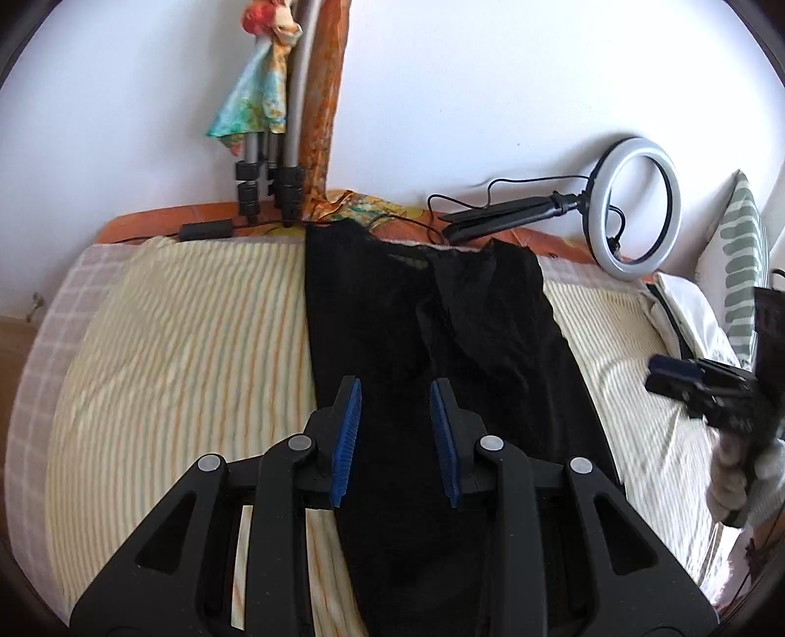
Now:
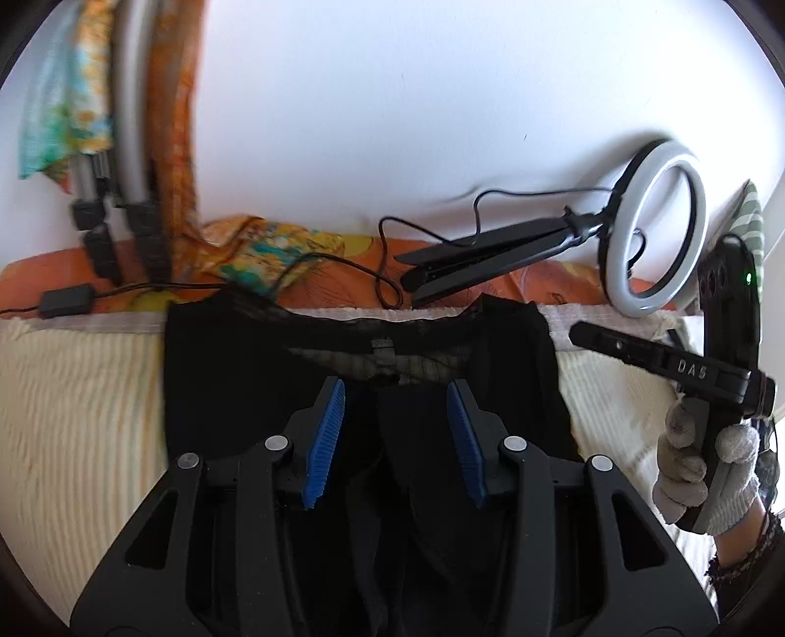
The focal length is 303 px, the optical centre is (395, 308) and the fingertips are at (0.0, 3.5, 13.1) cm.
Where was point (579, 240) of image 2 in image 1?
[560, 211]
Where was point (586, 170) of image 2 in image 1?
[567, 163]
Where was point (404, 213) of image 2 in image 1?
[444, 192]
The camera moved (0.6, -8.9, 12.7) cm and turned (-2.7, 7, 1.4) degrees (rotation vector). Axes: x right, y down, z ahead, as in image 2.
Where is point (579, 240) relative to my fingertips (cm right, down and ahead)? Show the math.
In image 1: (560, 211)
Lens distortion: too large to triangulate
Estimated depth ≈ 23.1 cm
Right of the camera ≈ 16.4 cm
Down from the camera ≈ -6.0 cm
Offset = (right, down, depth) - fingertips = (16.4, -6.0, 23.1) - (0.0, 3.5, 13.1) = (16.4, -9.5, 10.0) cm
Between the fingers? no
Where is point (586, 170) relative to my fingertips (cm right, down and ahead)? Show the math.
In image 1: (567, 163)
Lens distortion: large, but it mostly cancels out here
Corrected for the turn = (567, 163) rotated by (2.7, -7, -1.4) degrees = (521, 151)
Shift in x = 521 - 586 = -65 px
Pixels from centre = 521 - 395 = 126 px
Depth = (focal length · move right - pixels from centre · move ahead) / shift = (303 · 0.6 - 126 · 12.7) / (-65) = (181.8 - 1600.2) / (-65) = -1418.4 / (-65) = 21.8 cm
Right of the camera ≈ 17.6 cm
Down from the camera ≈ -12.7 cm
Offset = (right, down, depth) - fingertips = (17.6, -12.7, 21.8) - (0.0, 3.5, 13.1) = (17.6, -16.2, 8.7) cm
Between the fingers? no
